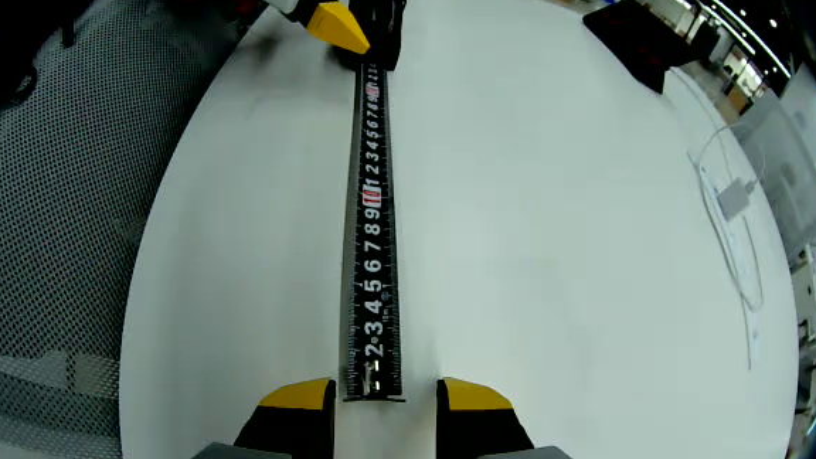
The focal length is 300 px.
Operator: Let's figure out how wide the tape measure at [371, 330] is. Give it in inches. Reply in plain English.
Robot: I'd say 0.9 inches.
